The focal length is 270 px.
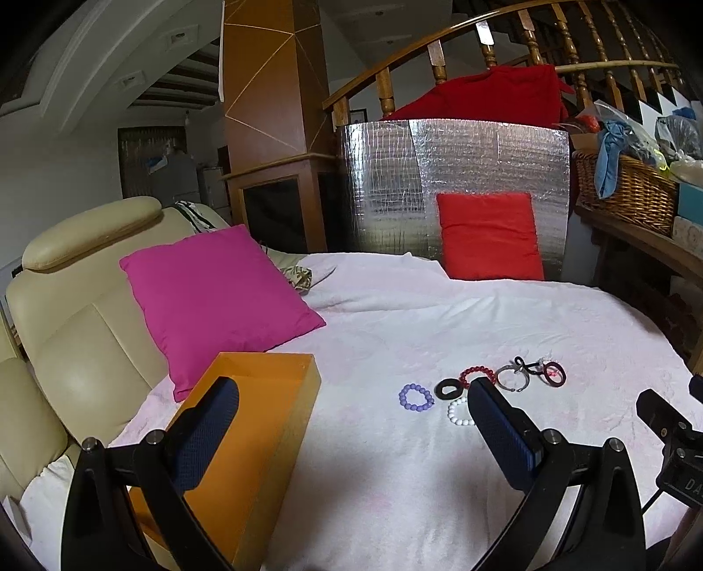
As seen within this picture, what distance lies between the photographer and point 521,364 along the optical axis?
415 millimetres

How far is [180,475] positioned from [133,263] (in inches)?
25.30

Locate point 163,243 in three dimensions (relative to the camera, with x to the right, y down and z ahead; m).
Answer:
(-0.604, -0.185, 0.699)

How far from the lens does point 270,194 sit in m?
1.004

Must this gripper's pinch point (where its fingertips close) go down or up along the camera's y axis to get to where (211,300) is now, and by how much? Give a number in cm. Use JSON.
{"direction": "up", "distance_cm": 3.7}

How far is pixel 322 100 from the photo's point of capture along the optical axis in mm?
986

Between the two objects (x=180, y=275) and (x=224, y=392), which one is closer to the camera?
(x=224, y=392)

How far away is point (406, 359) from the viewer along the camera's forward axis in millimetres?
498

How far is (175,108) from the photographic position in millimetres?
2995

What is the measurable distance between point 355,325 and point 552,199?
98.9 cm

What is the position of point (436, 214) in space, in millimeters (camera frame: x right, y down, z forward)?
(362, -370, 1066)

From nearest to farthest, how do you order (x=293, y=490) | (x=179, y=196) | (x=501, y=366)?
1. (x=293, y=490)
2. (x=501, y=366)
3. (x=179, y=196)

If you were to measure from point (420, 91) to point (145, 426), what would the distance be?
15.400 ft

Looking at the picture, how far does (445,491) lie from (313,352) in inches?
15.05

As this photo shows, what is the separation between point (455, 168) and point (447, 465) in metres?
1.048

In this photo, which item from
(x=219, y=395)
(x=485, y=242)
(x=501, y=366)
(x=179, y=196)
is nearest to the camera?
(x=219, y=395)

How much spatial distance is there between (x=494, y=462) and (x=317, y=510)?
0.230 meters

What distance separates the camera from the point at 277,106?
32.40 inches

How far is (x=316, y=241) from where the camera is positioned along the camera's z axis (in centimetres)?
105.5

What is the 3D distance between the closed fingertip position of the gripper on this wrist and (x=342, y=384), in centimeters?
34.5

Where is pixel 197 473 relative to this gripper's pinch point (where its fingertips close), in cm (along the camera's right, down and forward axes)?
(-5.0, 2.2, -6.6)

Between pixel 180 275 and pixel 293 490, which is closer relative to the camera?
pixel 293 490

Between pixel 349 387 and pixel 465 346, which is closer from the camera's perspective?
pixel 349 387

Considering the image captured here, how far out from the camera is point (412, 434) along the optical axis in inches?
13.47

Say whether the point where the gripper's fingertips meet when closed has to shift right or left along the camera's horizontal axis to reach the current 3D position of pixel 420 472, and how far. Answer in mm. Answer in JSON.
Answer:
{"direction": "right", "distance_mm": 87}

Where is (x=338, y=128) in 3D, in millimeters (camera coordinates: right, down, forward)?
(-56, -753, 996)

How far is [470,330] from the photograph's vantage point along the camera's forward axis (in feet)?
1.796
